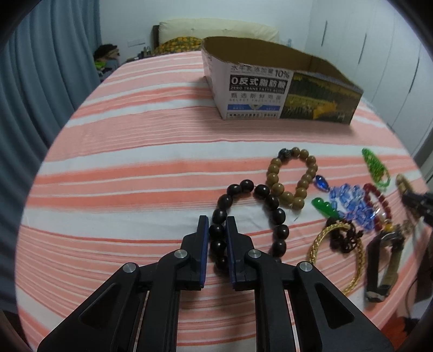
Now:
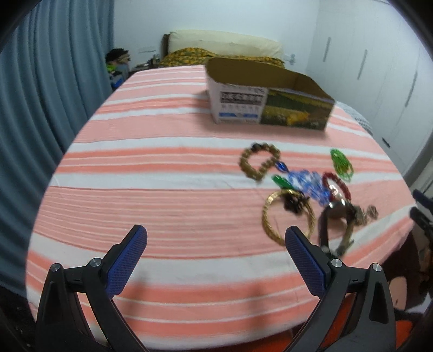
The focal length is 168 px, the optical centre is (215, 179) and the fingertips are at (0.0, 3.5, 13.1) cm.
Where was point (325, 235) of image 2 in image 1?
[374, 276]
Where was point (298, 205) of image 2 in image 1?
[348, 243]
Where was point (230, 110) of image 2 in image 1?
[244, 101]
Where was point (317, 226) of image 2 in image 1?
[364, 263]
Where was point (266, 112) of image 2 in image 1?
[289, 102]
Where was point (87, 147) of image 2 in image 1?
[56, 168]
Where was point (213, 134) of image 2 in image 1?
[221, 136]
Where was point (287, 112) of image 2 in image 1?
[314, 102]
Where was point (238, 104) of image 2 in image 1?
[253, 92]
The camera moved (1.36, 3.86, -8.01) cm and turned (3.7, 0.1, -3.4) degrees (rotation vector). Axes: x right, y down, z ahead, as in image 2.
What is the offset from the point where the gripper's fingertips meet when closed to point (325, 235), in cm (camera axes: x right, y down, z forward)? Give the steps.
Same point in image 1: (374, 276)
Lens distortion: too large to triangulate
Estimated depth ≈ 15.1 cm
Right of the camera ≈ 12.4 cm
Down from the camera ≈ 6.3 cm
From the fingertips = (right, down, depth) - fingertips = (12.4, 6.3, 15.1) - (0.0, 3.5, 13.1) = (12.4, 2.8, 2.0) cm
Would the fingertips close on that exact spot? no
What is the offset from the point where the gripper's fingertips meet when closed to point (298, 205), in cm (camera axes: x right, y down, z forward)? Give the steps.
Same point in image 1: (348, 243)
Lens distortion: too large to triangulate
Estimated depth ≈ 18.3 cm
Right of the camera ≈ 10.0 cm
Down from the camera ≈ 3.2 cm
From the fingertips = (right, down, depth) - fingertips = (10.0, 3.2, 18.3) - (0.0, 3.5, 13.1) = (10.0, -0.3, 5.2) cm
Would the fingertips close on that exact spot? no
